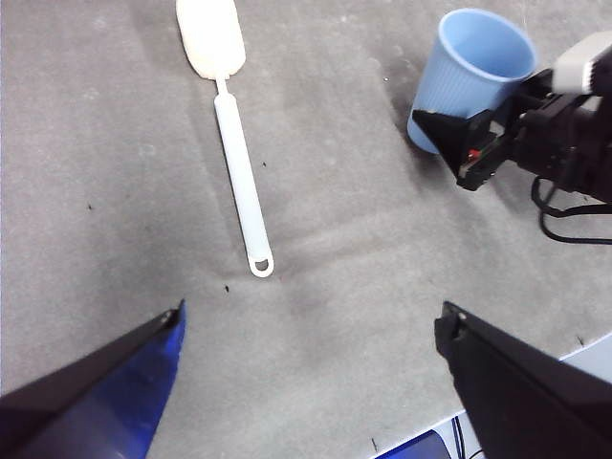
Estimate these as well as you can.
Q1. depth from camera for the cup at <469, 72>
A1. ~34 centimeters

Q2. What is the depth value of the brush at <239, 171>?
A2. ~36 centimeters

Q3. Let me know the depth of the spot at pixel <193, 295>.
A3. ~33 centimeters

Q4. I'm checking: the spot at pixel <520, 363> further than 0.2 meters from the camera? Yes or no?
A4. No

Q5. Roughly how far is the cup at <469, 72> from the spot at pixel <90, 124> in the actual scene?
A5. ~31 centimeters

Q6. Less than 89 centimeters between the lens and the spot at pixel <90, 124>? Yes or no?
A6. Yes

